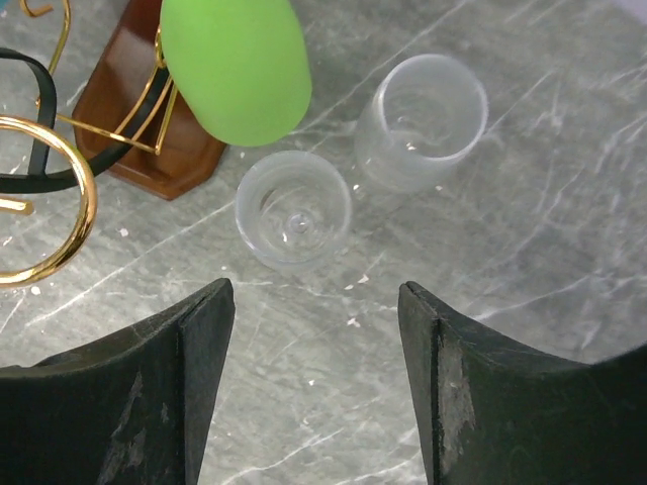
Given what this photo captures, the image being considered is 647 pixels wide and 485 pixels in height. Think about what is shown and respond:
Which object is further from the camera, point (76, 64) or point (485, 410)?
point (76, 64)

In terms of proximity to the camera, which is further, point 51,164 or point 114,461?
point 51,164

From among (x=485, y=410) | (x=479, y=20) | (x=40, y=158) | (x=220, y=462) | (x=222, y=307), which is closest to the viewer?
(x=485, y=410)

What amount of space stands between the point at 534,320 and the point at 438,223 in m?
0.133

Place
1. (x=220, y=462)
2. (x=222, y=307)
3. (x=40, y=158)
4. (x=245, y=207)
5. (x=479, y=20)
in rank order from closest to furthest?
(x=222, y=307), (x=245, y=207), (x=40, y=158), (x=220, y=462), (x=479, y=20)

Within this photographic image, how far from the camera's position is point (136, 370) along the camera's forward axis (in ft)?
0.256

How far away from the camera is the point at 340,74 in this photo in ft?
1.272

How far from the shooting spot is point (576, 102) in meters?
0.399

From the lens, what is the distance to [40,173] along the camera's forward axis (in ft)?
0.834

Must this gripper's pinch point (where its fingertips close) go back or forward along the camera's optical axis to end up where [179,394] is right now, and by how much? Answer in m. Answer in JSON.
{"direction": "back", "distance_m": 0.051}

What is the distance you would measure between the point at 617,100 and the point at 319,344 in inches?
15.27

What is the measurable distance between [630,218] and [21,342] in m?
0.595

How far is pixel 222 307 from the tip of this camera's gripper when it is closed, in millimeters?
37

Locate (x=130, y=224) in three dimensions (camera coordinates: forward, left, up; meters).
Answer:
(0.368, 0.186, 0.014)

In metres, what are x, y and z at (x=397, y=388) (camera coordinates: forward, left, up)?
(0.373, -0.063, -0.140)

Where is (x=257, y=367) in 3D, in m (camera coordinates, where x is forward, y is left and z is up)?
(0.367, 0.068, -0.118)

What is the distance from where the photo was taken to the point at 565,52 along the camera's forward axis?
0.402 m

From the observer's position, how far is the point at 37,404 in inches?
2.06

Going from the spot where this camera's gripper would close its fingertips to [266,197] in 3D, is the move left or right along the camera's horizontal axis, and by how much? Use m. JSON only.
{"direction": "left", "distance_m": 0.032}

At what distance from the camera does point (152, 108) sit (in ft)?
1.136

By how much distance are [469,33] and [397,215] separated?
0.656ft

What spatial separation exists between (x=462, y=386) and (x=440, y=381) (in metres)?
0.016

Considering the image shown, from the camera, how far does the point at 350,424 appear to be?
369mm

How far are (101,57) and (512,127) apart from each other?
1.312ft

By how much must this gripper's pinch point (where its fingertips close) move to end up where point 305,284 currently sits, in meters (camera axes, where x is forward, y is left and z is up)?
(0.224, 0.021, -0.025)

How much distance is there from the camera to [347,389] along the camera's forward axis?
37.0 centimetres

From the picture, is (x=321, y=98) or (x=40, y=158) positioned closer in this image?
(x=40, y=158)
